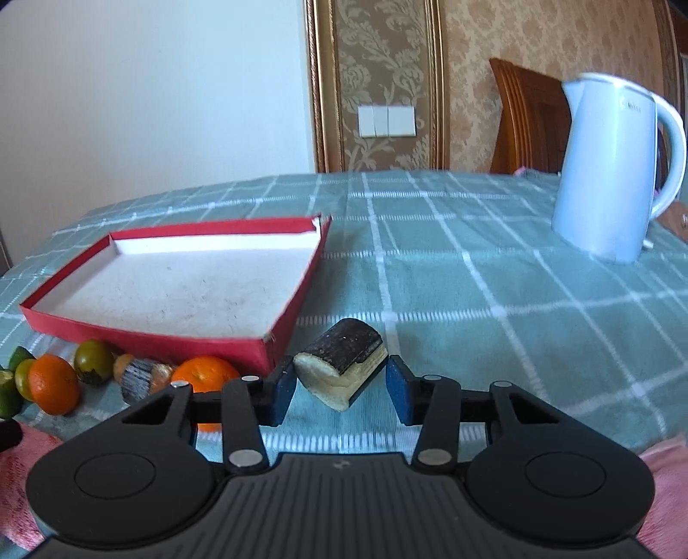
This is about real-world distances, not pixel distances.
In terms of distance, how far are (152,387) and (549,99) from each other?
1.377 metres

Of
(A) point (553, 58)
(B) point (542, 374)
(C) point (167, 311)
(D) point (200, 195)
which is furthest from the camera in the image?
(A) point (553, 58)

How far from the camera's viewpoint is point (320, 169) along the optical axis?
85.1 cm

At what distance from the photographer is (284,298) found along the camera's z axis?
26.9cm

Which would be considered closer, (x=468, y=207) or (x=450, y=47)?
(x=468, y=207)

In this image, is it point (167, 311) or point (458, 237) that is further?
point (458, 237)

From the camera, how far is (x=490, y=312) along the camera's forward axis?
0.239 meters

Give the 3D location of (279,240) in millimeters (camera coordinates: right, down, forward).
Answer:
(-68, -51, 346)

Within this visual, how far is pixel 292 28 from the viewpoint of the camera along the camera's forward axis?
70.1 cm

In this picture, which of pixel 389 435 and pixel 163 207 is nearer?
pixel 389 435

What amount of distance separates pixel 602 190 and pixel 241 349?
417 mm

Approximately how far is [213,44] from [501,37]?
97.6cm

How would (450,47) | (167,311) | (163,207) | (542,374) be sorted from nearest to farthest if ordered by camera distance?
(542,374), (167,311), (163,207), (450,47)

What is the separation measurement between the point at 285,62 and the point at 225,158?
0.339 m

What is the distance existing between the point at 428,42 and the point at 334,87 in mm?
340

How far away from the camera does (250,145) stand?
0.858 metres

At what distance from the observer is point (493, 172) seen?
3.346 ft

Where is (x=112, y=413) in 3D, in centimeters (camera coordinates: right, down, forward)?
(-15.6, 8.6, 16.6)

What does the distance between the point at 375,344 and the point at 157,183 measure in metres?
0.964

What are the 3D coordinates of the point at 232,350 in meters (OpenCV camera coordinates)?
(-0.064, 0.037, 0.180)

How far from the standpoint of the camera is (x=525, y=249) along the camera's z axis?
0.329m

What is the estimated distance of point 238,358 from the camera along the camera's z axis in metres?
0.184

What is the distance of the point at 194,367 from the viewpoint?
16.3 cm
